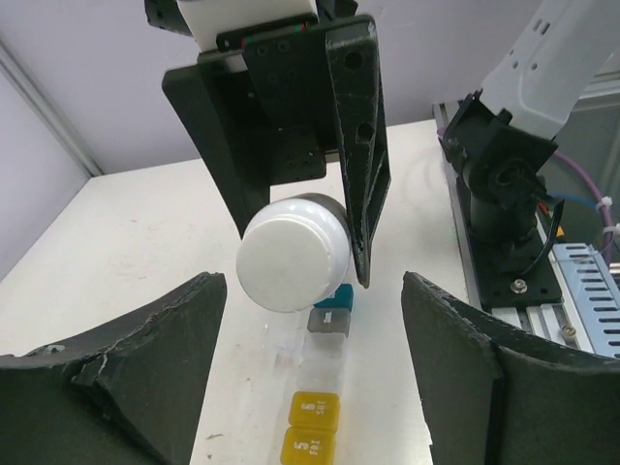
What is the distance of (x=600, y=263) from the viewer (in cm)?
36.0

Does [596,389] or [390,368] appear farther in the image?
[390,368]

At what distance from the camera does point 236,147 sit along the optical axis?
0.658 feet

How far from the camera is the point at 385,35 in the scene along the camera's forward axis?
1.897 feet

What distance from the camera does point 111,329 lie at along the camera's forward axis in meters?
0.088

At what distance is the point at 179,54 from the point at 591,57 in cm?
58.8

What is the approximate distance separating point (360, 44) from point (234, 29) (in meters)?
0.063

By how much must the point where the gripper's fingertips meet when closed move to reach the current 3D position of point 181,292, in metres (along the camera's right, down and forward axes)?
(-0.041, -0.001, -0.030)

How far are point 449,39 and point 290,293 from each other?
1.871 ft

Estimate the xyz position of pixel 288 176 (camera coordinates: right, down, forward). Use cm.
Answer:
(-1.4, -3.8, 24.4)

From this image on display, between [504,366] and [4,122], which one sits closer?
[504,366]

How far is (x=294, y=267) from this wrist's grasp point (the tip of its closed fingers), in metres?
0.009

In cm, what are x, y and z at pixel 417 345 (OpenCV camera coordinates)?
(3.6, 3.6, 12.7)

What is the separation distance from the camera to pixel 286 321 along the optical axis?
1.339 feet

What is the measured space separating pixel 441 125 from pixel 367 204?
0.460 metres

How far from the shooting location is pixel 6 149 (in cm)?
66.8

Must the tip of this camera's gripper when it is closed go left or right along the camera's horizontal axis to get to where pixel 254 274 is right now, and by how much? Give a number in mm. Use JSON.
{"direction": "left", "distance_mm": 23}

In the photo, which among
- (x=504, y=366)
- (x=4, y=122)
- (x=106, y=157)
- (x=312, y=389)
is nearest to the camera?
(x=504, y=366)

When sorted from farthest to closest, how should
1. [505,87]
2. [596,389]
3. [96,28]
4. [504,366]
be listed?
[96,28] → [505,87] → [504,366] → [596,389]

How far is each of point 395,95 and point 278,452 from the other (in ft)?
1.828

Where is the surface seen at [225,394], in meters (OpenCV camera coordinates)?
(-0.082, 0.153, 0.365)

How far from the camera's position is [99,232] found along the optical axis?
63.6 centimetres

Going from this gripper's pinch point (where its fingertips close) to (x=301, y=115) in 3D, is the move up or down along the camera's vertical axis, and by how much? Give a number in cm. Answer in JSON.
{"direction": "up", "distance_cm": 8.2}

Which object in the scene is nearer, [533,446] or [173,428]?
[533,446]

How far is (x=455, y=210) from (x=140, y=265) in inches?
17.00

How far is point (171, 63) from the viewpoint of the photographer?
2.130ft

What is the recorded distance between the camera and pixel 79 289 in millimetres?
542
